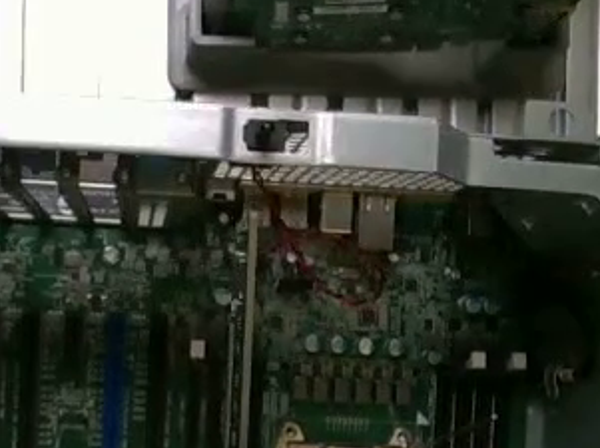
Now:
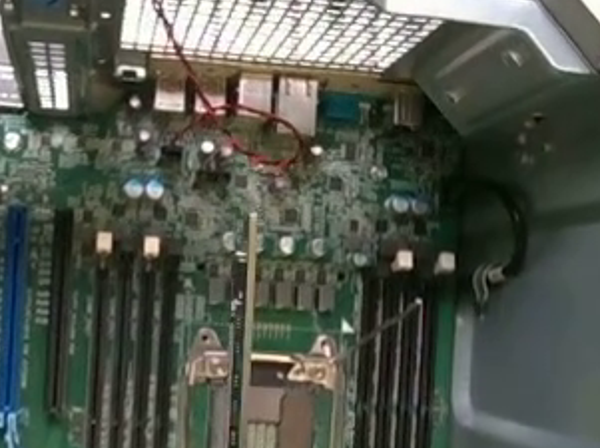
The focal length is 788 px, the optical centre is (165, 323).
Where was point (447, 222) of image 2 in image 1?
[518, 318]
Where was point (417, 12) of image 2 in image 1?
[495, 185]
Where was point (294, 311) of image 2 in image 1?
[372, 406]
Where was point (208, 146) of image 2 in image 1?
[291, 256]
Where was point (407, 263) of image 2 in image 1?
[480, 364]
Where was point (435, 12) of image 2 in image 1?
[511, 184]
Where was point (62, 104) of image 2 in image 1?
[158, 225]
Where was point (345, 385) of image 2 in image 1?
out of view
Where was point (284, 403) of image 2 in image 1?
out of view
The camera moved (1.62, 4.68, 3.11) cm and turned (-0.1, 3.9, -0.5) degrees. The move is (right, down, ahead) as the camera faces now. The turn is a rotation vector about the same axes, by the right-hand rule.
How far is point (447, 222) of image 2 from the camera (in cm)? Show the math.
In image 1: (518, 318)
Lens distortion: small
Corrected for the turn = (518, 318) rotated by (0.1, -3.9, 0.5) degrees = (455, 320)
Shift in y = 320 - 222 = 98 px
Pixels from centre = 320 - 323 = -3 px
Depth = (focal length · move down - pixels from centre · move ahead) / shift = (788 · 4.68 - (-3) · 3.11) / 98 = (3687.84 - (-9.33)) / 98 = 3697.17 / 98 = 37.7 cm
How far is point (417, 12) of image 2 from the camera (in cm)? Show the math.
In image 1: (495, 185)
Lens distortion: small
Corrected for the turn = (495, 185) rotated by (0.1, -3.9, 0.5) degrees = (435, 190)
Shift in y = 190 - 12 = 178 px
Pixels from centre = 190 - 323 = -133 px
Depth = (focal length · move down - pixels from centre · move ahead) / shift = (788 · 4.68 - (-133) · 3.11) / 178 = (3687.84 - (-413.63)) / 178 = 4101.47 / 178 = 23.0 cm
